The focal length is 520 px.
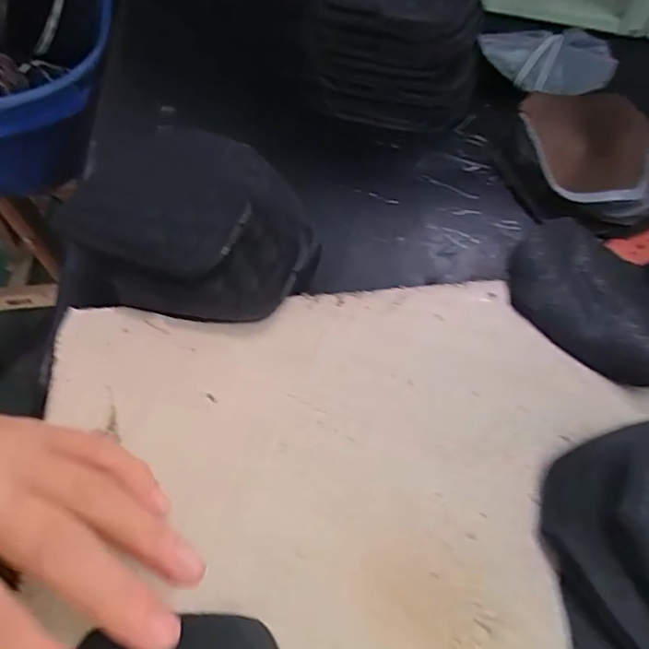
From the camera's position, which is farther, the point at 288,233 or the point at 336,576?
the point at 288,233

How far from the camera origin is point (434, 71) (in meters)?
0.358

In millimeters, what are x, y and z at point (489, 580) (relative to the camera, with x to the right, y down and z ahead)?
(65, 101, 205)

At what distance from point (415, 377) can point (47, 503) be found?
161 mm

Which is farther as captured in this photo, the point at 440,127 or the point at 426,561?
the point at 440,127

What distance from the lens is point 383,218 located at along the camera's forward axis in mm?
345

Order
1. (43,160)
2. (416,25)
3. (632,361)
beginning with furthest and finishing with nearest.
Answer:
1. (43,160)
2. (416,25)
3. (632,361)

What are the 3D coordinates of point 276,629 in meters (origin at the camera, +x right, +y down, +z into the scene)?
(-0.018, 0.113, 0.192)

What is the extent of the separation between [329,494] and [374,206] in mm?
204

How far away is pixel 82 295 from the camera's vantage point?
27.2 centimetres

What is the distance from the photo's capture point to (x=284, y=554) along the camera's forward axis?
0.677ft

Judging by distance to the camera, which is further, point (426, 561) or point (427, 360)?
point (427, 360)

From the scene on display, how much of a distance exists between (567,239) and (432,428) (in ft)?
0.458

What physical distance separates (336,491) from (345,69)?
0.944ft

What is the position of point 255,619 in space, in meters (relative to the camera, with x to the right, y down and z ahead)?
(-0.026, 0.109, 0.193)

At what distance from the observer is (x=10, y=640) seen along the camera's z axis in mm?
151

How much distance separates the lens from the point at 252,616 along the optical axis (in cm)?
19.3

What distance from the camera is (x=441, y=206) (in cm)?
35.3

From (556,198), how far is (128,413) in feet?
0.949

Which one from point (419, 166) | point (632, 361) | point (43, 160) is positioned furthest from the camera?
point (43, 160)

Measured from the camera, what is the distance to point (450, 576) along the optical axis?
0.205 metres

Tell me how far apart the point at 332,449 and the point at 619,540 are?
0.382ft

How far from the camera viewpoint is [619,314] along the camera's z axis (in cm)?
26.9
